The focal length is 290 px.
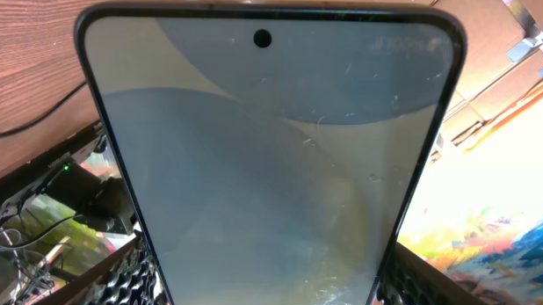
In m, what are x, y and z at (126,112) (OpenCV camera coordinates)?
(-0.032, -0.009, 0.064)

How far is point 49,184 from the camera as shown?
17.09 inches

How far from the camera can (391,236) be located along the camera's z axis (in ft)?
0.261

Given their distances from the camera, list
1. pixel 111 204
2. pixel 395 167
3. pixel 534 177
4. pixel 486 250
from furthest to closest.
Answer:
pixel 486 250, pixel 534 177, pixel 111 204, pixel 395 167

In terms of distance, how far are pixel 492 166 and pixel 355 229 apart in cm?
127.0

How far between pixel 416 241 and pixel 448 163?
0.464 metres

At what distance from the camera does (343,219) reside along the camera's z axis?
3.04 inches

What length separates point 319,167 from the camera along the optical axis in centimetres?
6.9

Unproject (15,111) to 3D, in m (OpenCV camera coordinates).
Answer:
(-0.277, -0.045, 0.309)

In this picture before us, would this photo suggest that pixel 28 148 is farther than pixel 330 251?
Yes

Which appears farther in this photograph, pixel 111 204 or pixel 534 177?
pixel 534 177

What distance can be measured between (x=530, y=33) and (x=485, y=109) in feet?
0.787

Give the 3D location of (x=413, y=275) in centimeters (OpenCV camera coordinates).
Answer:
(3.7, 3.2, 7.3)

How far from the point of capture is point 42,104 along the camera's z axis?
345 millimetres

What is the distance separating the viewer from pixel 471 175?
1.089m

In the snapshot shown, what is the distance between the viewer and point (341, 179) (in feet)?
0.231

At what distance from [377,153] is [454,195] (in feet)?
4.335

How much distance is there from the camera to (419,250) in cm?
137.0

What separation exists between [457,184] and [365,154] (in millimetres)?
1279

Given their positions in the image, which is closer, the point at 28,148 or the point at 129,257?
the point at 129,257

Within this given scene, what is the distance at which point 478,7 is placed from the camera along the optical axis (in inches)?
30.30

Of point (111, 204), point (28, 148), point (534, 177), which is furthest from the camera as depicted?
point (534, 177)
